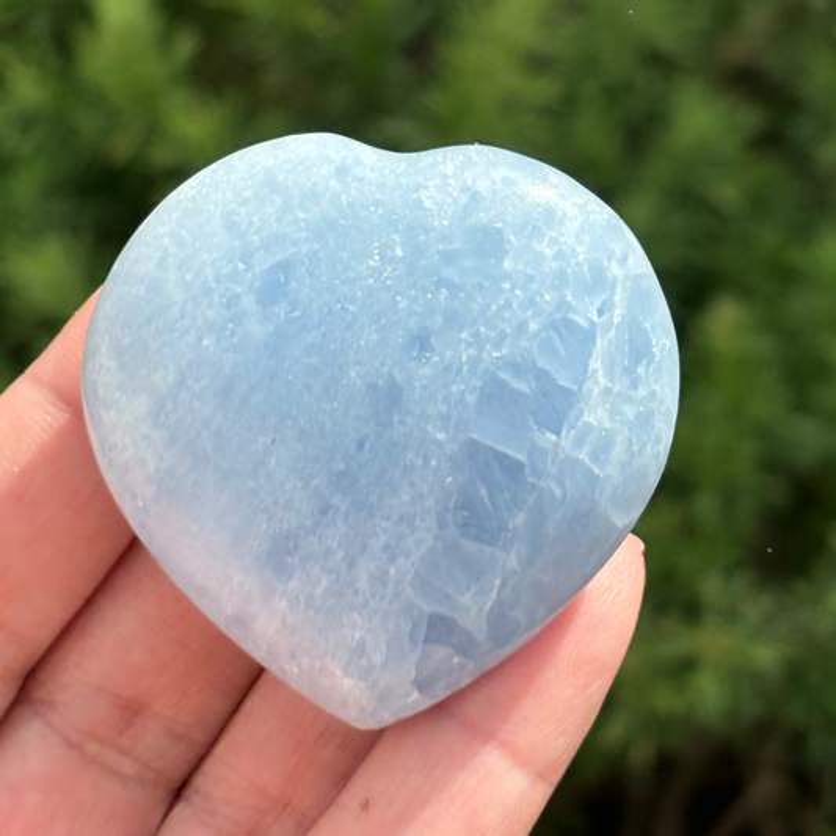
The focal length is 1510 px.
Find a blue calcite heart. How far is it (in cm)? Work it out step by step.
Location: (380, 408)
Endpoints: (83, 394), (672, 413)
Size in pixels = sqrt((672 - 83)**2 + (413 - 394)**2) = 589 px
Real size ~ 6.0 cm
Depth = focal length * real size / size in pixels = 1510 * 6.0 / 589 = 15.4 cm
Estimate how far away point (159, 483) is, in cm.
15.6
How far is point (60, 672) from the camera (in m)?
0.18
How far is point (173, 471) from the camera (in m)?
0.15
